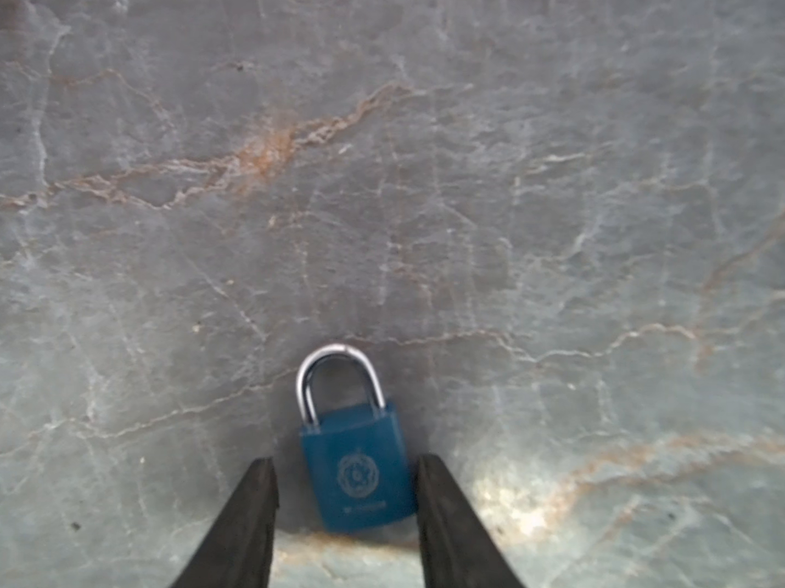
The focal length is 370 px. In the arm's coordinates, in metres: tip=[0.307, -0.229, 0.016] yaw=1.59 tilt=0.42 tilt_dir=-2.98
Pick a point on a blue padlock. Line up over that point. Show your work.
Blue padlock: at (351, 441)
Going straight down, the gripper lands at: (335, 485)
Offset right in the image: about 0.004 m
Offset up in the image: about 0.011 m
Image right, in the arm's axes = (cos(yaw), sin(yaw)) = (cos(1.59), sin(1.59)) = (-0.019, 1.000)
Image up, in the arm's axes = (-sin(yaw), cos(yaw)) = (-1.000, -0.019)
Move = offset right * image right + offset up * image up = 0.004 * (-0.019, 1.000) + 0.011 * (-1.000, -0.019) = (-0.011, 0.004) m
Target = tip + move = (0.307, -0.229) + (-0.011, 0.004) = (0.296, -0.225) m
Distance to move = sqrt((-0.011)^2 + 0.004^2) = 0.012 m
Lined up already (within 0.02 m)? 0.012 < 0.02, so yes
